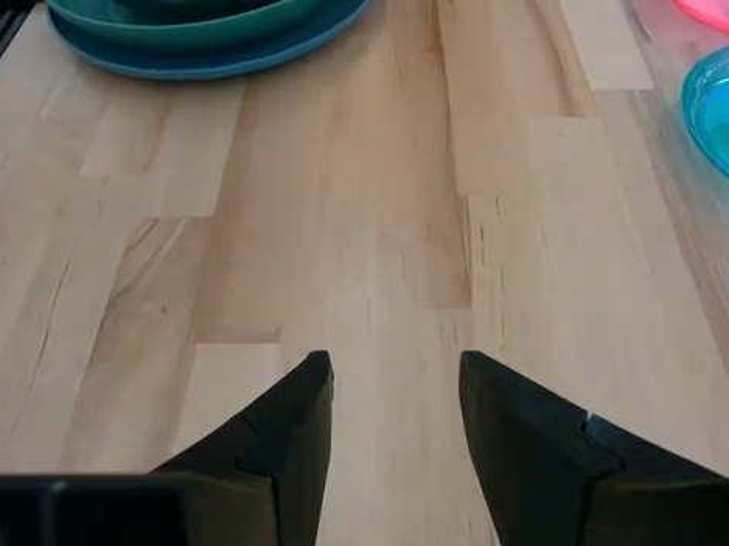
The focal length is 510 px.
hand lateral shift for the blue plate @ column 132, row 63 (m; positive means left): +0.162
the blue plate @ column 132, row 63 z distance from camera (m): 0.337
